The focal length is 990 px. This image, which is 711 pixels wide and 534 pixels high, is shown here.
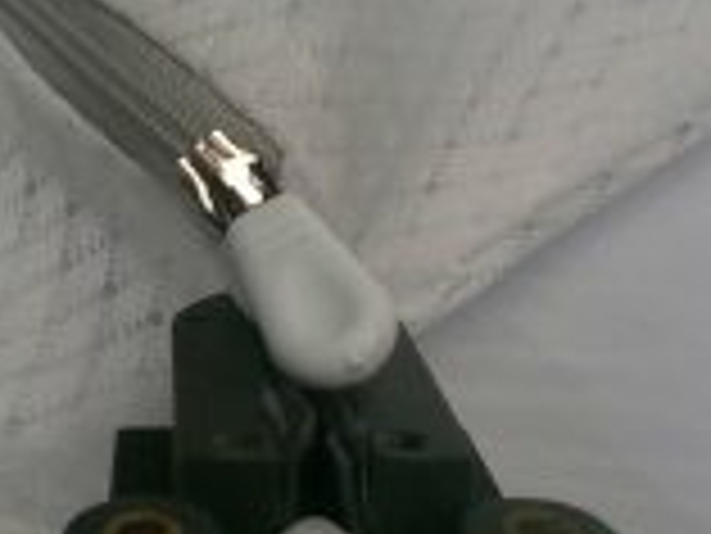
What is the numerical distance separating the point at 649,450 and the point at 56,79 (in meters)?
0.09

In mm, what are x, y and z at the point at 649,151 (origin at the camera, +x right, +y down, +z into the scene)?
(41, -16, 149)

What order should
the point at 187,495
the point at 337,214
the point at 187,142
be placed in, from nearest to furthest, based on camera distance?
1. the point at 187,495
2. the point at 187,142
3. the point at 337,214

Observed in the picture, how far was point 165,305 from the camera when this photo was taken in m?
0.12

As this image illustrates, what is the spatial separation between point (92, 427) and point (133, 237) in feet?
0.09

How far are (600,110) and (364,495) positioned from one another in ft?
0.29

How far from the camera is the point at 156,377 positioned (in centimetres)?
11.5

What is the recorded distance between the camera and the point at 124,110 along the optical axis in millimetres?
111

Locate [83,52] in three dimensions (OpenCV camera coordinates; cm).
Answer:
(-3.4, -2.7, 11.9)

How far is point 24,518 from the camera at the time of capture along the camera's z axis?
103mm

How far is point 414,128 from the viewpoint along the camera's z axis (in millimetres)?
135

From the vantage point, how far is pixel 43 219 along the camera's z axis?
0.408 ft

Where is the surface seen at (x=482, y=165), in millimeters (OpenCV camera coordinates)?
(17, -14, 142)

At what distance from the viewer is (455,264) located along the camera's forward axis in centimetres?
13.8

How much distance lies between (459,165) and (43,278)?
0.06m

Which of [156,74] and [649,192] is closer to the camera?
[156,74]

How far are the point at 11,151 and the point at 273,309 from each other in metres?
0.06

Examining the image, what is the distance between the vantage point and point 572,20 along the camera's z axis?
154 millimetres

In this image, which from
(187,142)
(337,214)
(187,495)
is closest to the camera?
(187,495)

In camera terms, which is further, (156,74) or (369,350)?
(156,74)

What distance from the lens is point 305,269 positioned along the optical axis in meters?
0.09

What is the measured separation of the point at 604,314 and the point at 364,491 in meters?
0.07

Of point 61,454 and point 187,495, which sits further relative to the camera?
point 61,454
